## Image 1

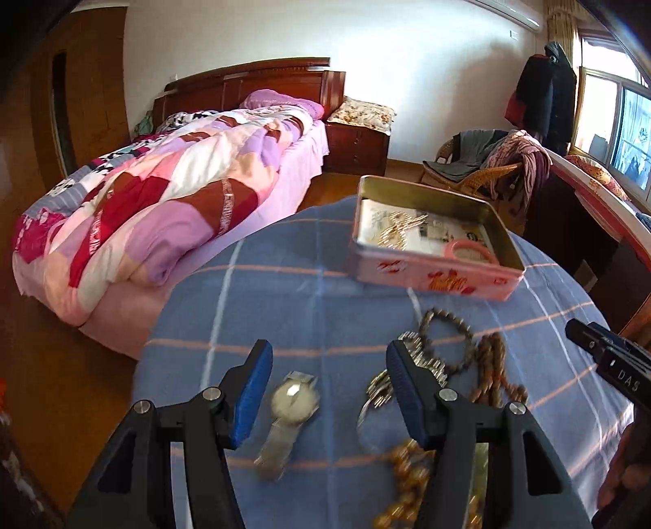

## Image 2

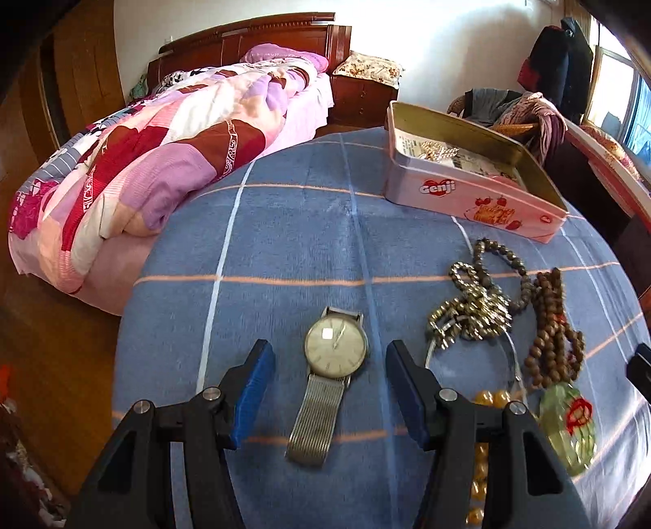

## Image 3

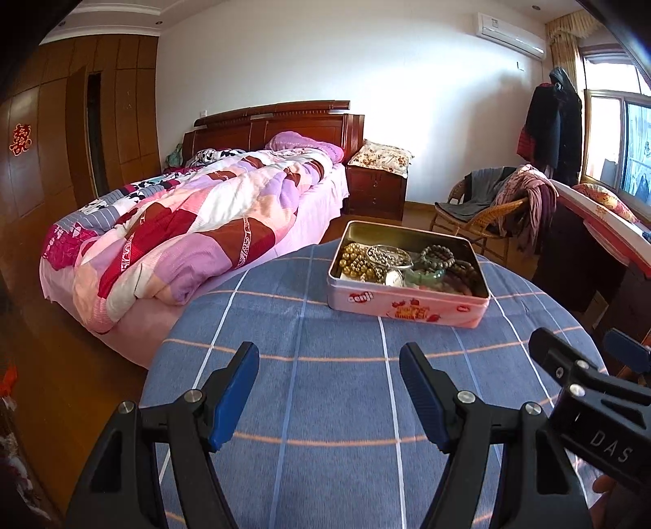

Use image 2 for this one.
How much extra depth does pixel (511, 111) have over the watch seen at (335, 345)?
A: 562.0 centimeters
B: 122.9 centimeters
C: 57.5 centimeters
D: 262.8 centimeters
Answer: C
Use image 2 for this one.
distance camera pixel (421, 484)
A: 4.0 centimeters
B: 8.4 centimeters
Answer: B
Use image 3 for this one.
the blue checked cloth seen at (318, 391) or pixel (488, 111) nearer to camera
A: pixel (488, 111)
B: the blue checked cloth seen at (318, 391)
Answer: B
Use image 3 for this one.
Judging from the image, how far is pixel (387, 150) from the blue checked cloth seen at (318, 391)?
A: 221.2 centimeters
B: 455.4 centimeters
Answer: A
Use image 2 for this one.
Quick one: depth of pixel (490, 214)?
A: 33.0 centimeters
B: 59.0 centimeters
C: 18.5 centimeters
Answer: C
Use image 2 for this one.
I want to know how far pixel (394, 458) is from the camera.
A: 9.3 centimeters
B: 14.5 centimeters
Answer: A
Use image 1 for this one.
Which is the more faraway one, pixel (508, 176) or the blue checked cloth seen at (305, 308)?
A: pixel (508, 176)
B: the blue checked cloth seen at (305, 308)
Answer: A
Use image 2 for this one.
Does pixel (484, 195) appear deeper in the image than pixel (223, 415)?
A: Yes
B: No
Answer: A
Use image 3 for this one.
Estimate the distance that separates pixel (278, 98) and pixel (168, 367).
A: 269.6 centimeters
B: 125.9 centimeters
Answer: A
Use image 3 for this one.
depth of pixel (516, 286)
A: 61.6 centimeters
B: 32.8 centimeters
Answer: B
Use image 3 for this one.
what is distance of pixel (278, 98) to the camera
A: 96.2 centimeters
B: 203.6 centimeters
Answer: B
